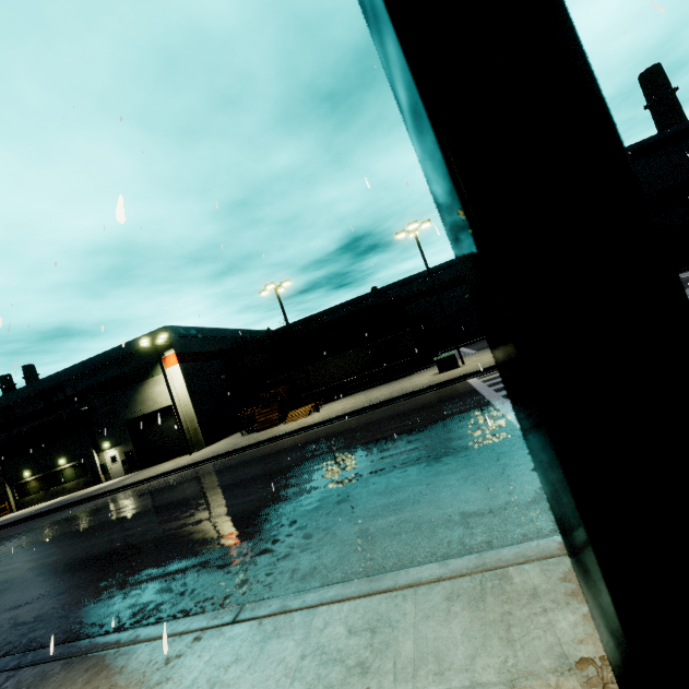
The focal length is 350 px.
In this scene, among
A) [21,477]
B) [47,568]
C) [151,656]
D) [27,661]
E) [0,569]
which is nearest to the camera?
[151,656]

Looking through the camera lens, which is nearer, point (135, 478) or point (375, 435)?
point (375, 435)

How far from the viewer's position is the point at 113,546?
11.1 metres

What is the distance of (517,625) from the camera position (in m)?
3.14

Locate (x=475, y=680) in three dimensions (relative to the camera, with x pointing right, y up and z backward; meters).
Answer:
(1.05, -2.69, -2.79)

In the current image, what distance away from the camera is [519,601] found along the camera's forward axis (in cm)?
339

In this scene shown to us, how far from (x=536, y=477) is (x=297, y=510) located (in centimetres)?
544

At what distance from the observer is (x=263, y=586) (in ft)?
18.8

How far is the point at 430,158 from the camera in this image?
0.49m

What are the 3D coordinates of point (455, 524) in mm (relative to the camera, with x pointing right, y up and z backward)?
(1773, -2880, -5553)

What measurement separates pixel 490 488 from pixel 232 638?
15.1 feet

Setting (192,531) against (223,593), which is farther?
(192,531)

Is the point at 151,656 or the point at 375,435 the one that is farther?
the point at 375,435

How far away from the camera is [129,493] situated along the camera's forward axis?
21.3 m

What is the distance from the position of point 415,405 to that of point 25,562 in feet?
54.3

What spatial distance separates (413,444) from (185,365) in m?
25.5

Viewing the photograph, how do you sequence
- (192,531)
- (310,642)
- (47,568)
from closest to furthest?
(310,642) → (192,531) → (47,568)

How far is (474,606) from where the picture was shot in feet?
11.5

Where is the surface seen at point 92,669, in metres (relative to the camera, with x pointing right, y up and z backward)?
(-3.39, -4.39, -4.70)

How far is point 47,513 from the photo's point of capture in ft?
81.2

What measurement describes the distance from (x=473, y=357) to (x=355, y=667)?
24.2 m

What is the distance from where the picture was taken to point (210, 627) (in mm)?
4684

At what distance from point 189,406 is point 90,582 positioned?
71.6 ft
